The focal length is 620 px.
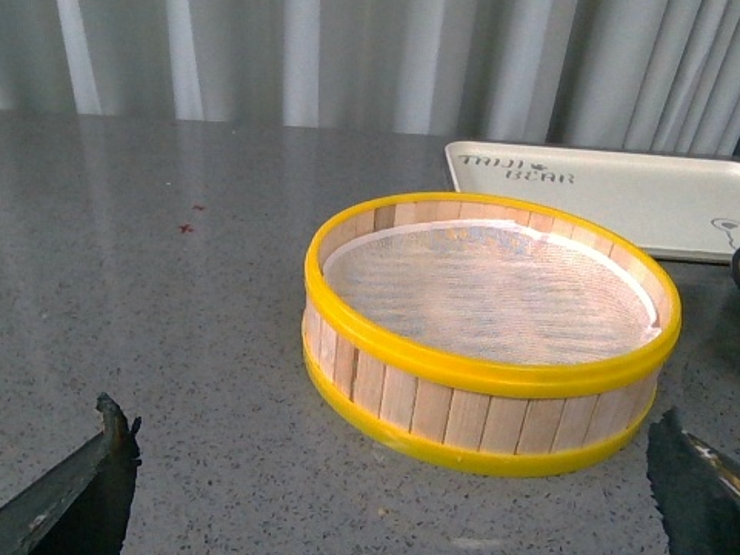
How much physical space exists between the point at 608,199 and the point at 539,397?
1.499 feet

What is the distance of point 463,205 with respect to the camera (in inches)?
18.57

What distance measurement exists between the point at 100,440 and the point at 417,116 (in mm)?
771

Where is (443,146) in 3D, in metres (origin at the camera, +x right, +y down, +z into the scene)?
(0.092, -0.164, 0.795)

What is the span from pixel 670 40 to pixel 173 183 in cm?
59.5

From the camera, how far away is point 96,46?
0.754m

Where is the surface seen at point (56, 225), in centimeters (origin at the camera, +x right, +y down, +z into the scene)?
(-27.3, -4.6, 52.1)

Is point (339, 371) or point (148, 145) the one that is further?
point (148, 145)

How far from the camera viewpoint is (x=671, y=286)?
37.0 cm

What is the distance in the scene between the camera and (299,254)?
0.506 meters

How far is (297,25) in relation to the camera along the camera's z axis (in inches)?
29.65

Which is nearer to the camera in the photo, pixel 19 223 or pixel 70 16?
pixel 19 223

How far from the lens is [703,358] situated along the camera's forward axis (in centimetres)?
42.5

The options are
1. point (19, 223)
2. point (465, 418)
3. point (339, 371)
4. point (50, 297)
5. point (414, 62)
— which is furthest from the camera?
point (414, 62)

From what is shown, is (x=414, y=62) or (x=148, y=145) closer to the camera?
(x=148, y=145)

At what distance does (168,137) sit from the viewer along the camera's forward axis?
75.6 cm

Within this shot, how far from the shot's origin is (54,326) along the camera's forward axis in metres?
0.390

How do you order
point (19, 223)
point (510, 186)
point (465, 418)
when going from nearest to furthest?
1. point (465, 418)
2. point (19, 223)
3. point (510, 186)

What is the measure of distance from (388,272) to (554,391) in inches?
6.62

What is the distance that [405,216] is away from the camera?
46.3 cm

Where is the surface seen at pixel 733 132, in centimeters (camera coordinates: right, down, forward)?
(46.7, -18.5, 82.9)

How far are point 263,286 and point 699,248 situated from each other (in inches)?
15.92

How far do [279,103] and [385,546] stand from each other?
664mm
